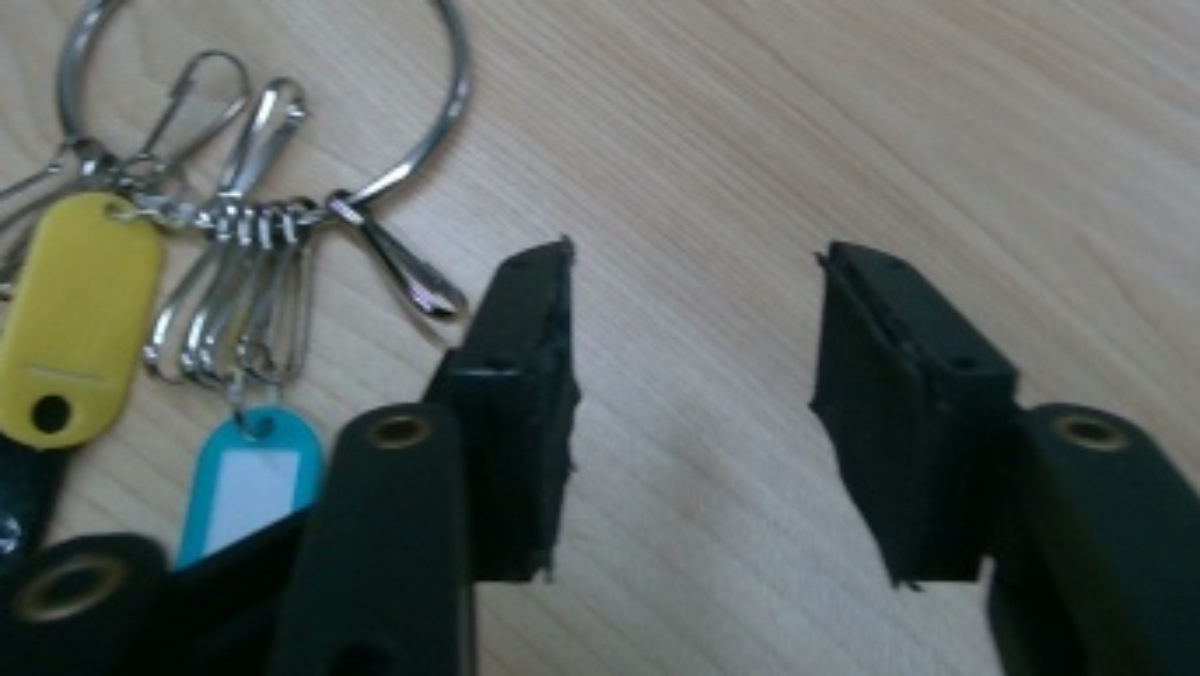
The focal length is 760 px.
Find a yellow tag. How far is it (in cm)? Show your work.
Location: (71, 299)
Endpoints: (38, 445), (116, 198)
Span in the image = sqrt((116 - 38)**2 + (445 - 198)**2) = 259 px
Real span ~ 4.8 cm
Depth = focal length * real span / span in the image = 760 * 4.8 / 259 = 14.1 cm
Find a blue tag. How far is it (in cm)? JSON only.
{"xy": [246, 481], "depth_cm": 13.6}
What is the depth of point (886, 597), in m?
0.144
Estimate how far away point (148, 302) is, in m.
0.149
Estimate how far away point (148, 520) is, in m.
0.136
